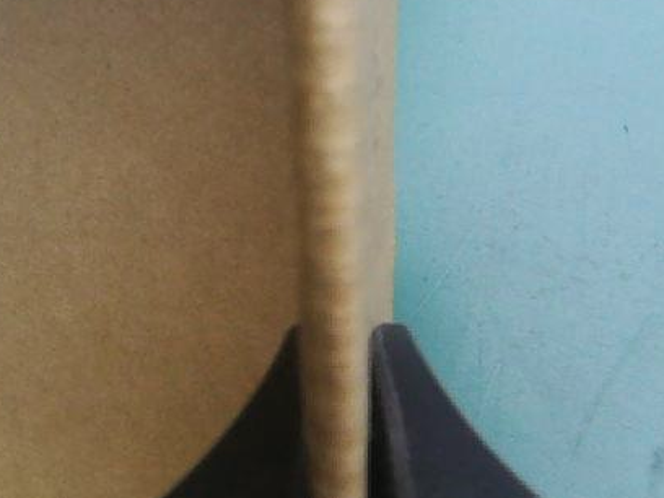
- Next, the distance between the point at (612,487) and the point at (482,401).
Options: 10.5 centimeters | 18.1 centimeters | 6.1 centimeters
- 6.1 centimeters
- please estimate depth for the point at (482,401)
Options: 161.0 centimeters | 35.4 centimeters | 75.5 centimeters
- 35.4 centimeters
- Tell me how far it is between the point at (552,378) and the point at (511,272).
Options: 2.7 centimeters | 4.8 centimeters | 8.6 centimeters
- 4.8 centimeters
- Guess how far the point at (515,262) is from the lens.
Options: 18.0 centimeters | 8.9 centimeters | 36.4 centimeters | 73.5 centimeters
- 36.4 centimeters
